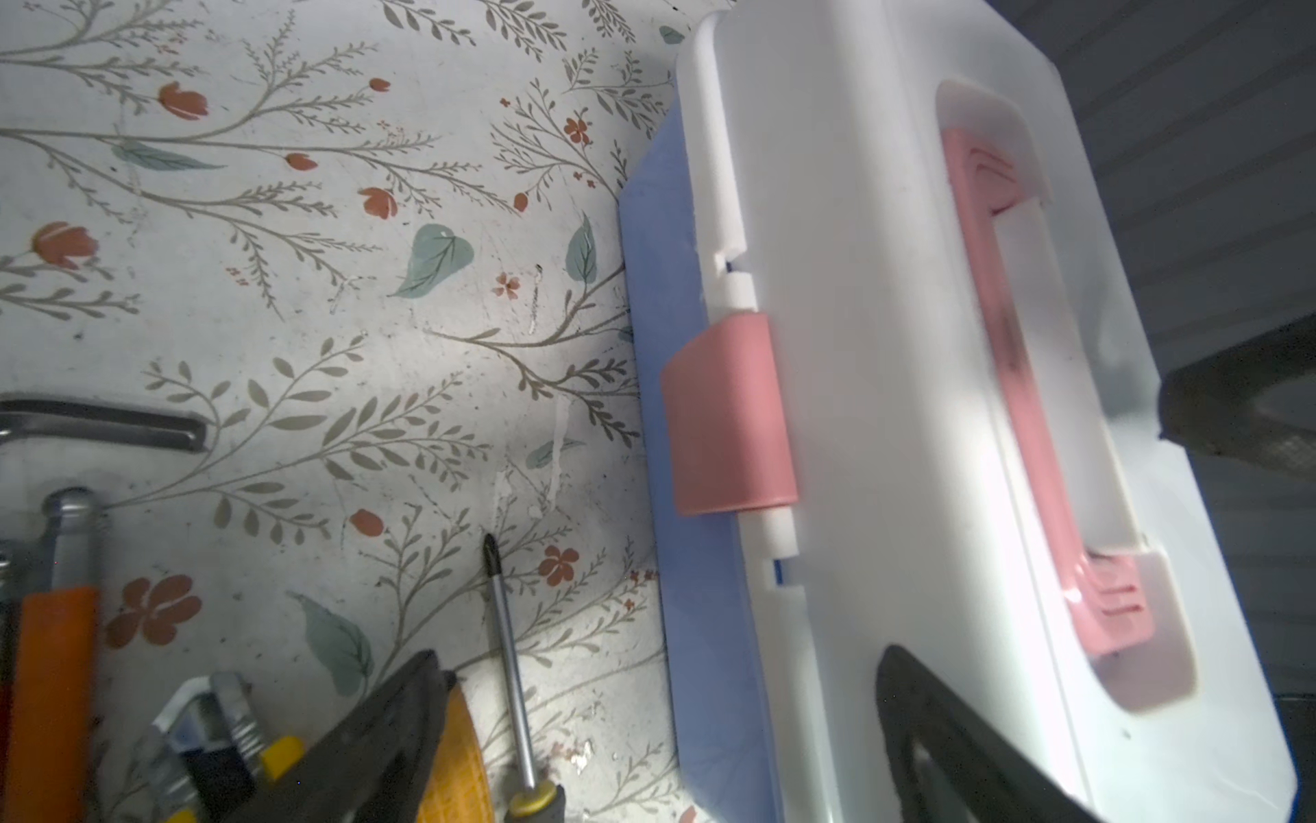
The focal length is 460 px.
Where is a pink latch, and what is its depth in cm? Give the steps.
Location: (733, 470)
Edges: (711, 326), (738, 510)
Apparent size = √((738 - 711)² + (510 - 326)²) = 186 px
Real size ≈ 4.7 cm
Depth = focal length × real size / apparent size = 460 × 4.7 / 186 = 11.6 cm
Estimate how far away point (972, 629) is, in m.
0.087
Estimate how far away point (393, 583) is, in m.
0.143
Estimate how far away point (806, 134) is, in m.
0.115
